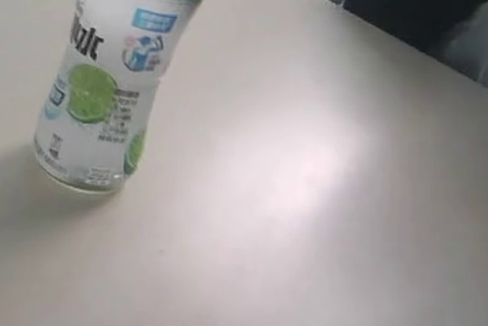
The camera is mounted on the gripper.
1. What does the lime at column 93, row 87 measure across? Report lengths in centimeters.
Something like 2.5 cm.
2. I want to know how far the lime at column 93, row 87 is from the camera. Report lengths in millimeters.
Somewhere near 355 mm.
